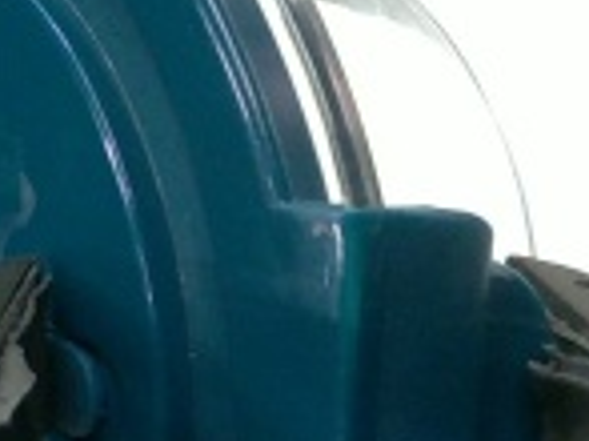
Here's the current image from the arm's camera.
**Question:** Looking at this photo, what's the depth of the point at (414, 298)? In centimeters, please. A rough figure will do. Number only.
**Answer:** 7

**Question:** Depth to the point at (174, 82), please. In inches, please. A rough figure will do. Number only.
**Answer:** 3

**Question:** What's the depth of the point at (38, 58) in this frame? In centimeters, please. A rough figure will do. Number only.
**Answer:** 10

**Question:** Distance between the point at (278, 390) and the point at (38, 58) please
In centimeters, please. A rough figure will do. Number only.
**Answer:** 5

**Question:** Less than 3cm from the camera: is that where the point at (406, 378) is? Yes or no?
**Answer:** no

